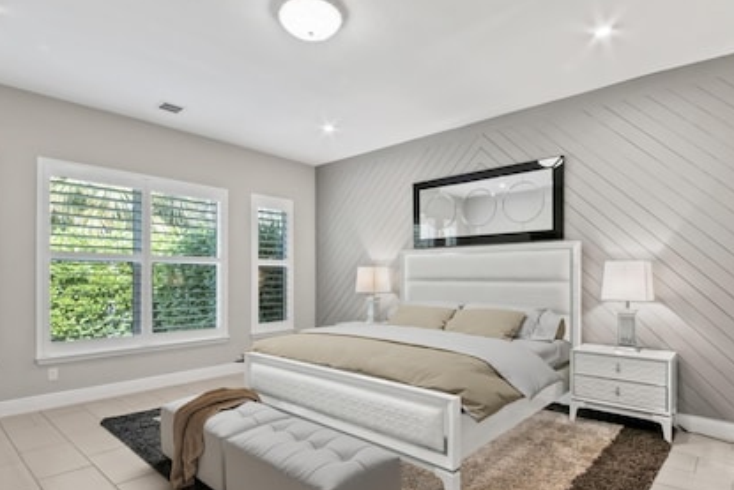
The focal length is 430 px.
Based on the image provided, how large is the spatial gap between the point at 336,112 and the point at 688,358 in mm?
3680

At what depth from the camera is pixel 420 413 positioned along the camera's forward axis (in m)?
2.27

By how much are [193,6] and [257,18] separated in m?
0.36

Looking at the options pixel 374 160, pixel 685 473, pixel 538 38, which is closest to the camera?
pixel 685 473

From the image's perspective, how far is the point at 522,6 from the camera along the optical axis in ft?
8.76

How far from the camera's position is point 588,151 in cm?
379

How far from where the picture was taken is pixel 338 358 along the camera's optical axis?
2862 mm

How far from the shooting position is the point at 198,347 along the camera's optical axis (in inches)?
192

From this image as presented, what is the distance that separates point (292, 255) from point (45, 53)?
3.28 metres

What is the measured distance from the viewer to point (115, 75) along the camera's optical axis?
144 inches

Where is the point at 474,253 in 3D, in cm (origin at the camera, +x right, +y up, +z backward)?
(113, -11, -444)

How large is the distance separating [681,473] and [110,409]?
14.3 feet

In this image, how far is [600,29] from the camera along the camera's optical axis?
2872 millimetres

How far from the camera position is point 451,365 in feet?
8.03

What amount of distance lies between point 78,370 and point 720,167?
561 cm

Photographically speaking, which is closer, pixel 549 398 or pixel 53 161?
pixel 549 398

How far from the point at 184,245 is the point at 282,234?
134 cm

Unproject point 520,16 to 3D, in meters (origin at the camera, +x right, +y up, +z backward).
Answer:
(0.96, 1.39, -2.77)

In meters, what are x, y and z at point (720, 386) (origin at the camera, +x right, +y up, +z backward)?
(2.61, -1.05, -3.00)

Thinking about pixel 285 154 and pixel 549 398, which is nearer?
pixel 549 398

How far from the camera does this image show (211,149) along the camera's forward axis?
17.0 ft

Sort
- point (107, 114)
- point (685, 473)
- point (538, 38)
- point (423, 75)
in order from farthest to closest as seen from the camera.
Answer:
point (107, 114) > point (423, 75) > point (538, 38) > point (685, 473)
